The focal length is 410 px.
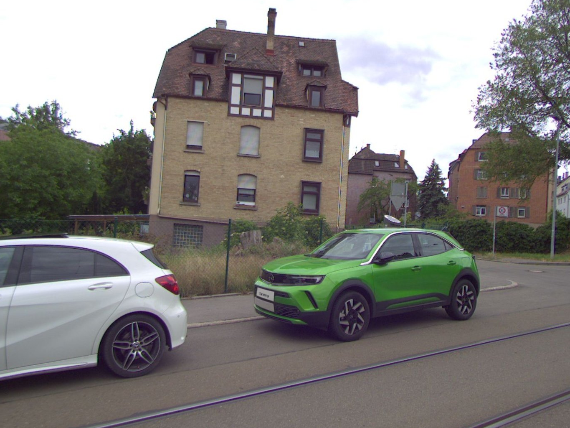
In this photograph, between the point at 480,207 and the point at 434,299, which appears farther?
the point at 480,207

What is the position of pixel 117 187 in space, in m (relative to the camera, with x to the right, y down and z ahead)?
(-22.78, -3.49, 55.30)

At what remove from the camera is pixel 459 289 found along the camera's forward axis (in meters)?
7.05

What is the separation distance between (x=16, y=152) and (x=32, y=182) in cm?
324

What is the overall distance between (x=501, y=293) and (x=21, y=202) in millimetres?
43060

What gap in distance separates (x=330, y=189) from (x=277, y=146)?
4.26 meters

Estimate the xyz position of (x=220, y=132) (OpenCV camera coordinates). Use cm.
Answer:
(-400, -482, 2545)

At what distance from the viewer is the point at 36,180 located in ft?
132

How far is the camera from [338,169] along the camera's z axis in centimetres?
2620

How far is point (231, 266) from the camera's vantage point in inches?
381

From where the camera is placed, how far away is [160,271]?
4567 millimetres

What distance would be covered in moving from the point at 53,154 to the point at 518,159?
143ft

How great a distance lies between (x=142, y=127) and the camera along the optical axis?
2082 inches

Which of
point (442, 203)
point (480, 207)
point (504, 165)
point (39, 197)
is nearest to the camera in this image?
point (504, 165)

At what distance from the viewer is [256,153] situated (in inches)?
1008

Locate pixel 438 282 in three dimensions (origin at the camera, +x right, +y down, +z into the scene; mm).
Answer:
(2491, 1068, 6761)

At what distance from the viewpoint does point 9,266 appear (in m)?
3.73

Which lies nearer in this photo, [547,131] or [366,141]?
[547,131]

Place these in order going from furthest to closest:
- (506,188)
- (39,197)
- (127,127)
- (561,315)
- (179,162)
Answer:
1. (506,188)
2. (127,127)
3. (39,197)
4. (179,162)
5. (561,315)

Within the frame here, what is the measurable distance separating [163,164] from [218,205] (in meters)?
4.12

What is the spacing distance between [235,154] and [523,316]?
2038 centimetres

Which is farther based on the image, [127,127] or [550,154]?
[127,127]

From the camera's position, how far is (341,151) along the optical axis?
26226mm
